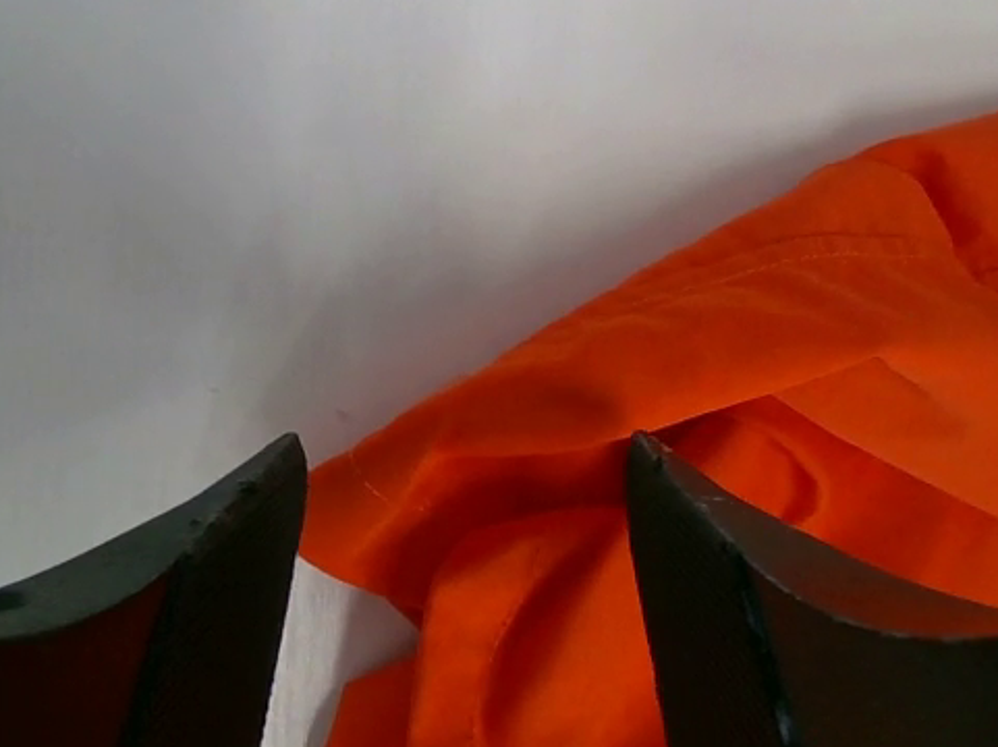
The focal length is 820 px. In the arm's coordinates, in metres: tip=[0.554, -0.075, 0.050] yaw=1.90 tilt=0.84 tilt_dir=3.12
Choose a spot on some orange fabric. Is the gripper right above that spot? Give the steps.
Orange fabric: pixel (886, 355)
Going straight down, the gripper lands at: (422, 418)
Error right in the image ~ 0.094 m
Error up in the image ~ 0.011 m
Image right, in the arm's axes = (cos(yaw), sin(yaw)) = (cos(1.90), sin(1.90)) = (-0.323, 0.946)
Image up, in the arm's axes = (-sin(yaw), cos(yaw)) = (-0.946, -0.323)
Move = error right * image right + error up * image up = 0.094 * (-0.323, 0.946) + 0.011 * (-0.946, -0.323) = (-0.041, 0.085) m
Goal = tip + move = (0.554, -0.075) + (-0.041, 0.085) = (0.513, 0.010) m
Distance to move = sqrt((-0.041)**2 + 0.085**2) = 0.094 m
Lined up (within 0.02 m)? 0.094 >= 0.02, so no
